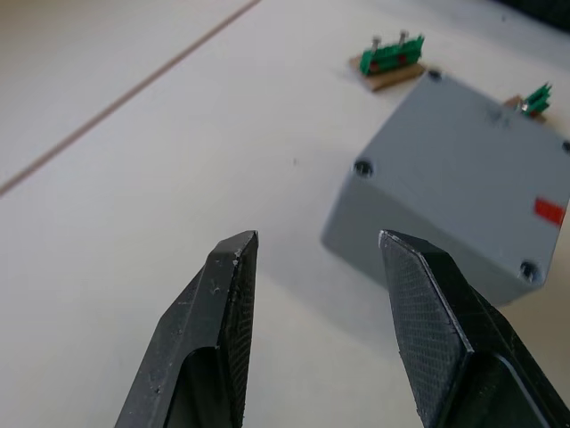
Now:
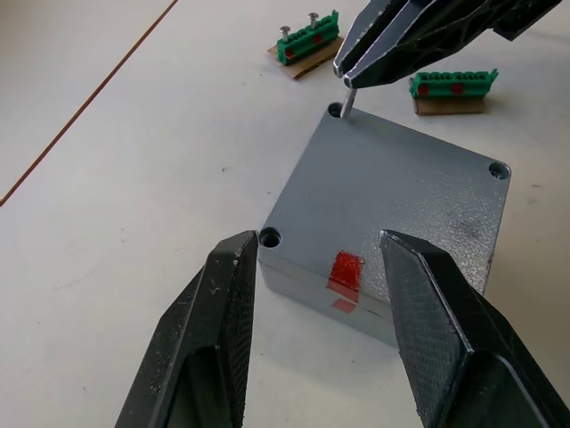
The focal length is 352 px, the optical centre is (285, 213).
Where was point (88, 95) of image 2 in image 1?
[169, 65]
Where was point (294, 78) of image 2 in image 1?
[372, 89]
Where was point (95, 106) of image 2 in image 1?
[175, 76]
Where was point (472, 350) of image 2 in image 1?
on the gripper
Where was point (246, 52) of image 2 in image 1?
[327, 57]
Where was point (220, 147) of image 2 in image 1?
[295, 139]
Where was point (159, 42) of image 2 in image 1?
[244, 32]
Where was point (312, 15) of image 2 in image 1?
[401, 35]
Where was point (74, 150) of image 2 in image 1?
[148, 112]
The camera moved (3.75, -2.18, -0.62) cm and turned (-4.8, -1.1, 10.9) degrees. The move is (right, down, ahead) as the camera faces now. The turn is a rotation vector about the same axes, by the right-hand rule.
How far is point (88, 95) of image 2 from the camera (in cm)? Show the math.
Same point in image 1: (169, 65)
Lens distortion: small
Without the rotation = (169, 65) rotated by (4.8, 1.1, -10.9) degrees = (143, 56)
Parallax in x = 143 − 88 = 55 px
Pixels from centre = 143 − 285 = -142 px
Depth = (focal length × move right − pixels from centre × move ahead) / parallax = (352 × 3.75 − (-142) × (-0.62)) / 55 = (1320 − 88.04) / 55 = 1231.96 / 55 = 22.4 cm
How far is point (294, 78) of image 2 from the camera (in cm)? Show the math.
Same point in image 1: (372, 89)
Lens distortion: small
Without the rotation = (372, 89) rotated by (4.8, 1.1, -10.9) degrees = (353, 39)
Parallax in x = 353 − 294 = 59 px
Pixels from centre = 353 − 285 = 68 px
Depth = (focal length × move right − pixels from centre × move ahead) / parallax = (352 × 3.75 − 68 × (-0.62)) / 59 = (1320 − (-42.16)) / 59 = 1362.16 / 59 = 23.1 cm
